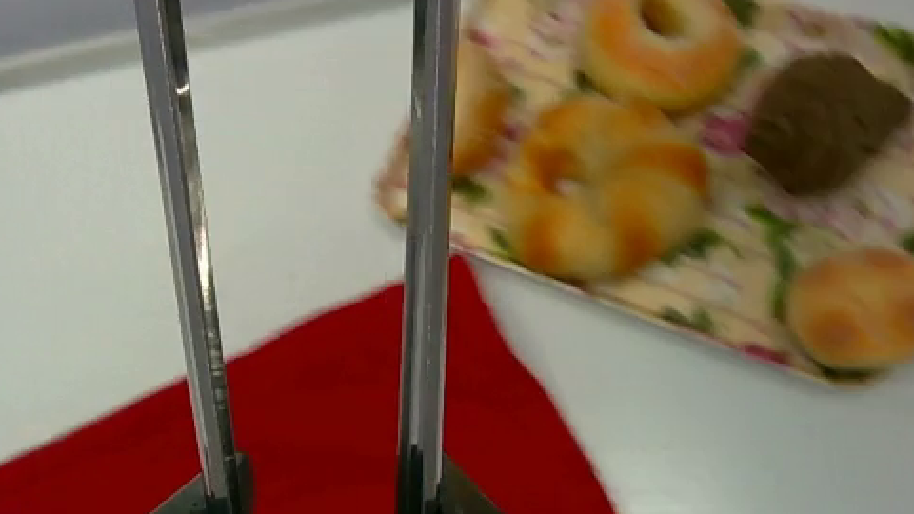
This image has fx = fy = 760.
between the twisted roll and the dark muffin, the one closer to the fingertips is the twisted roll.
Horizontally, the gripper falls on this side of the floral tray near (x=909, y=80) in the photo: left
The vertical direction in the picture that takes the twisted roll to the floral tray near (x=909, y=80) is up.
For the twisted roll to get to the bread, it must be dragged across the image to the right.
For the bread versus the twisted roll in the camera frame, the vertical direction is down.
